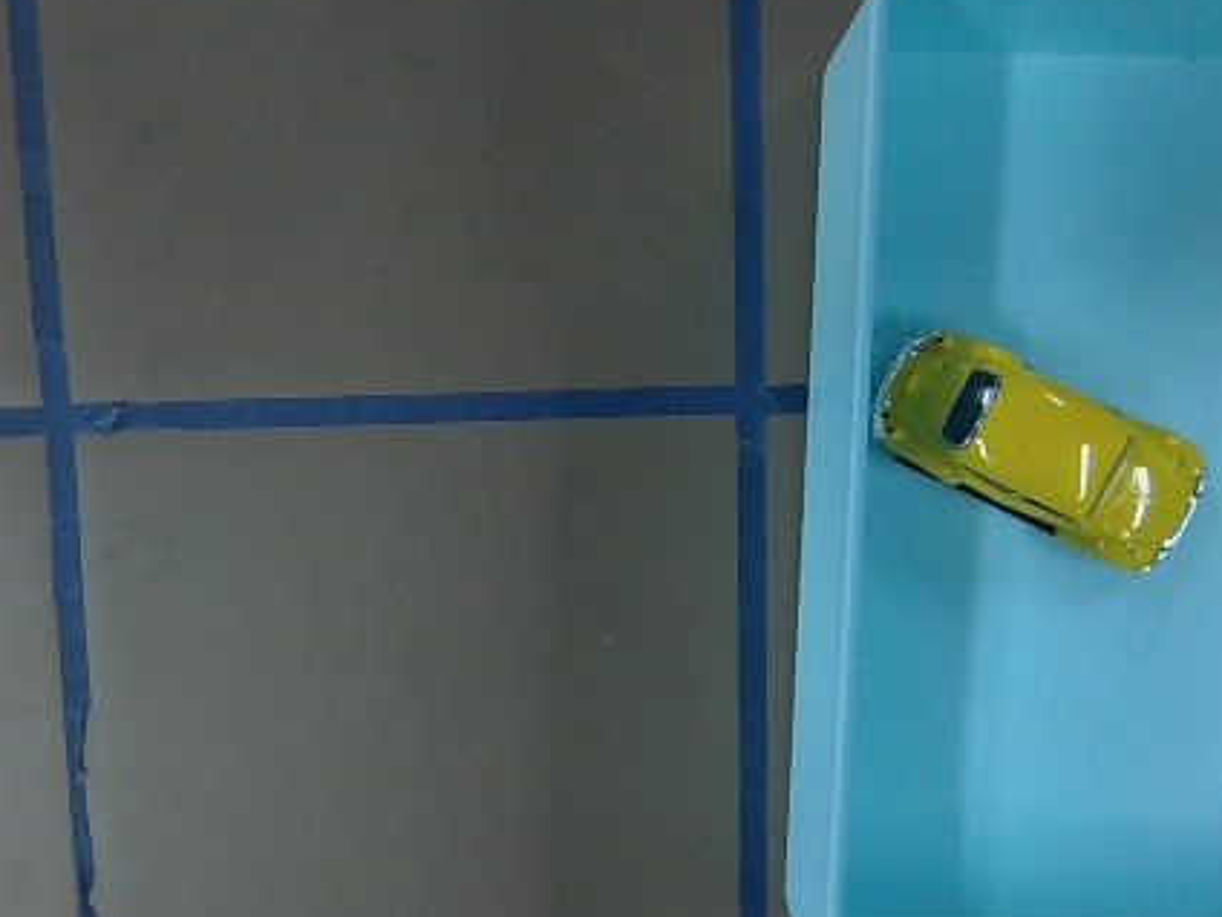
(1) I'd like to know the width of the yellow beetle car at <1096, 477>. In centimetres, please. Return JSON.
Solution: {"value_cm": 4.3}
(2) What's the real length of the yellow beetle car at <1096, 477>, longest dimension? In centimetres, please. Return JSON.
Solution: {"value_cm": 10.9}
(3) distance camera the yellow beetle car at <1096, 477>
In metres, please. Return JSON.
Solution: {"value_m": 0.425}
